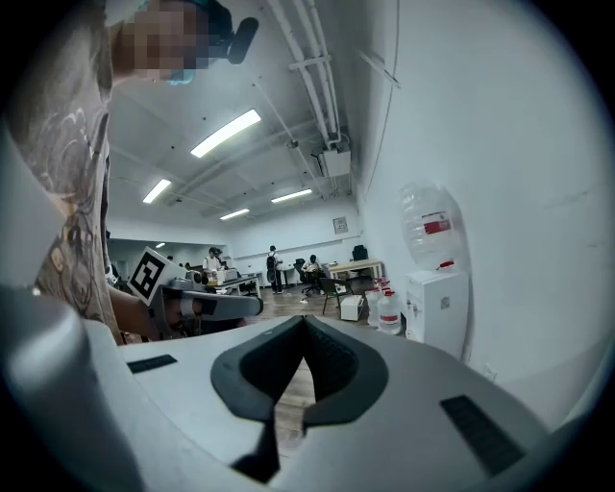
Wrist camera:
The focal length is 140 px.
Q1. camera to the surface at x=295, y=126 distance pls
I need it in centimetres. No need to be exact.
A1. Its depth is about 233 centimetres.

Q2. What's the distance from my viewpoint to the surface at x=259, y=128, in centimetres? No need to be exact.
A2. About 229 centimetres from the camera.

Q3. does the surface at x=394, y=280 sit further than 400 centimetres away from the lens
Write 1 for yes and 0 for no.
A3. 0

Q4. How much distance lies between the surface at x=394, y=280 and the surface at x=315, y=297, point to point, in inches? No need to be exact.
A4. Approximately 85 inches.

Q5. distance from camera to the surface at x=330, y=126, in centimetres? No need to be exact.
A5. Around 178 centimetres.

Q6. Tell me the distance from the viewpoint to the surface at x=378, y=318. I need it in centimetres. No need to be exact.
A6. 157 centimetres or so.

